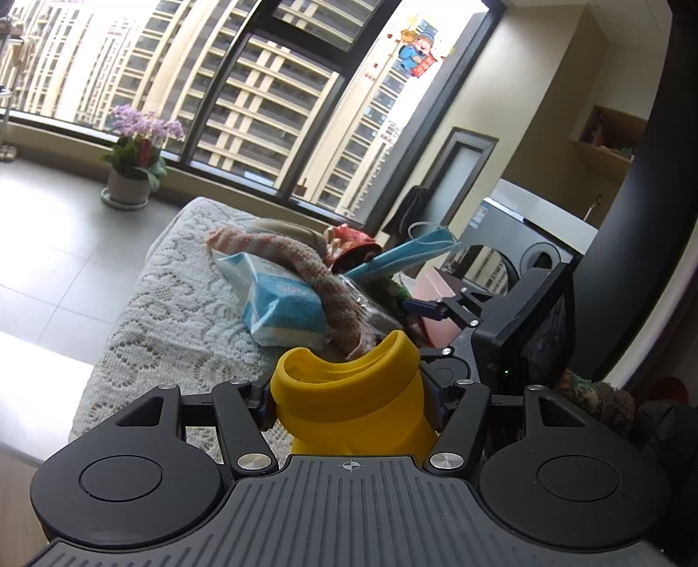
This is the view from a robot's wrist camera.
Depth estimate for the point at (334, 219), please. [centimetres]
Around 214.2 centimetres.
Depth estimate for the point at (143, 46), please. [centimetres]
Around 120.6 centimetres.
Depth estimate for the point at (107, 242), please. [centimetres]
Around 106.0 centimetres.
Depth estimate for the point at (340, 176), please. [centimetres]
Around 208.6 centimetres.
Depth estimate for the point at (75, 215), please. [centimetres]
Around 105.0 centimetres.
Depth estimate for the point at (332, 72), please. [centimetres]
Around 166.8 centimetres.
